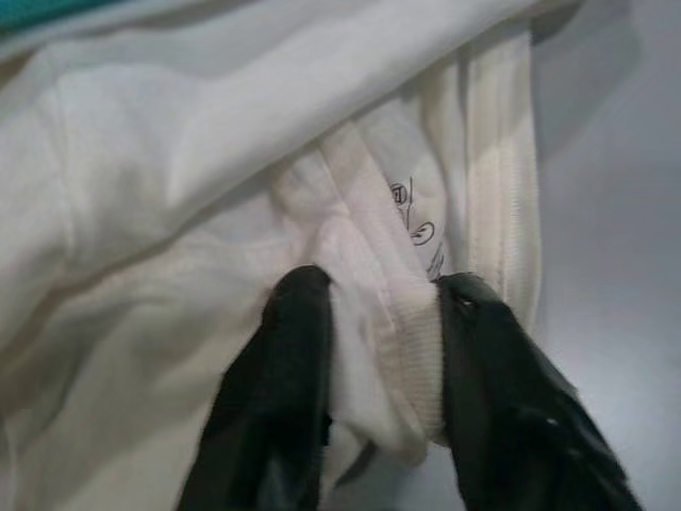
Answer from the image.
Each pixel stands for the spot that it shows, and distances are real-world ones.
(1) Can you estimate how far the point at column 165, row 308 is from the point at column 178, row 220? Roughly is fine.
Solution: 2 centimeters.
(2) How far off is the point at column 111, row 401 from whoever took this picture?
(A) 21 centimeters
(B) 10 centimeters
Solution: (B)
(3) Give me the range from the camera to the point at column 178, row 220.
(A) 9 centimeters
(B) 3 centimeters
(C) 6 centimeters
(D) 4 centimeters
Solution: (A)
(4) nearer the camera? the point at column 430, row 93 or the point at column 79, row 361
(A) the point at column 79, row 361
(B) the point at column 430, row 93
Solution: (A)
(5) I want to know how far the point at column 95, row 302 is from the camera.
(A) 13 centimeters
(B) 5 centimeters
(C) 6 centimeters
(D) 9 centimeters
Solution: (D)
